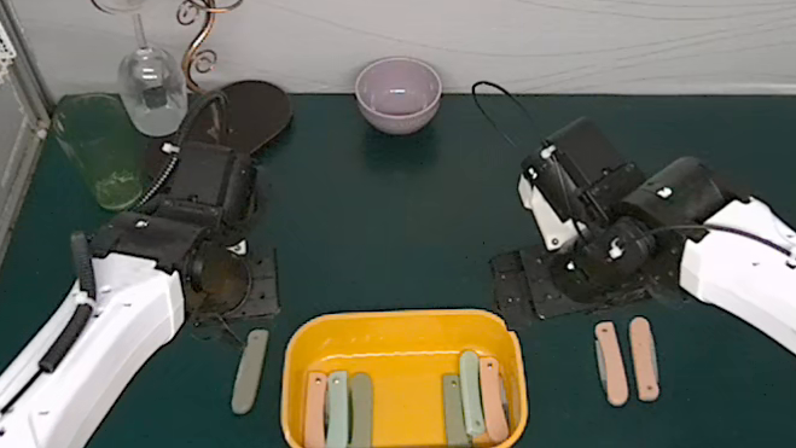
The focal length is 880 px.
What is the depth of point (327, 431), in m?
0.92
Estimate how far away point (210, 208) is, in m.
0.67
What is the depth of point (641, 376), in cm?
96.1
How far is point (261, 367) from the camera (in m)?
0.97
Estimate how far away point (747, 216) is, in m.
0.58
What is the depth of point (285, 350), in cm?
91.8
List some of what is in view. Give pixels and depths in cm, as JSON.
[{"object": "lilac ceramic bowl", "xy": [394, 97], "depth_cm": 120.7}, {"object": "bronze scroll cup stand", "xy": [231, 118], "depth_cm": 119.4}]
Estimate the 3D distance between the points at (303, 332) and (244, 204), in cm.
26.4
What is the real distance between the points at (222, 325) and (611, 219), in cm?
35.2
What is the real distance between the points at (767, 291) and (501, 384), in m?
0.46
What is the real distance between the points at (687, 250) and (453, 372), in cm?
44.5
